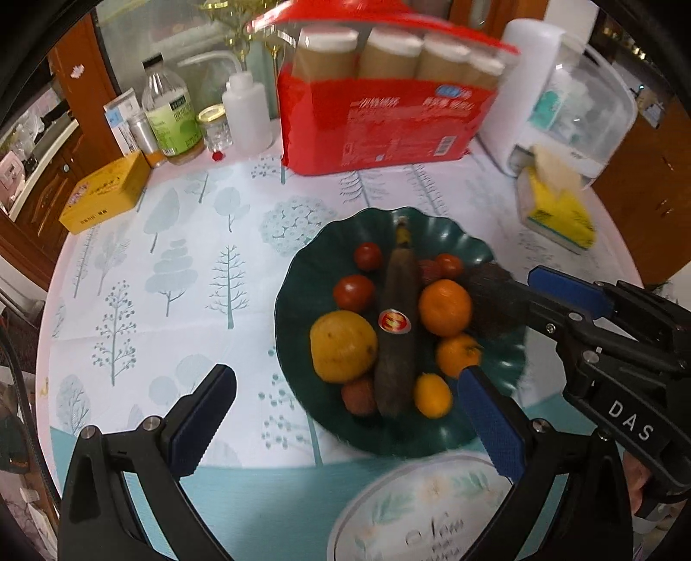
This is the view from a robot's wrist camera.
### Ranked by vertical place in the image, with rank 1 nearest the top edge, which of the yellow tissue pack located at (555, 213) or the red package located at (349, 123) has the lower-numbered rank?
The red package.

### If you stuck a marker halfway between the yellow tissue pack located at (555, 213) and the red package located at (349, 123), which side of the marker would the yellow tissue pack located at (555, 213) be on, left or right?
Right.

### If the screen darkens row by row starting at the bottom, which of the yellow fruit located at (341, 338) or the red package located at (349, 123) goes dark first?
The yellow fruit.

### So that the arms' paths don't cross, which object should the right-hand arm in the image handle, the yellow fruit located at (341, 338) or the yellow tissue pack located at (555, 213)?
The yellow tissue pack.

